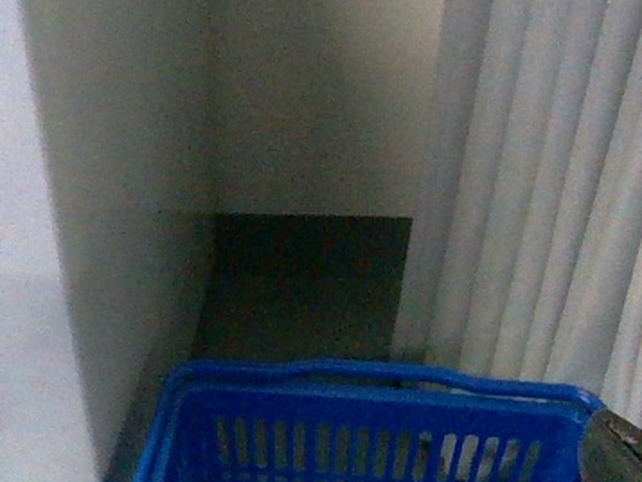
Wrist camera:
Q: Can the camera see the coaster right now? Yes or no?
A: No
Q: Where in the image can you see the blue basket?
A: 241,464
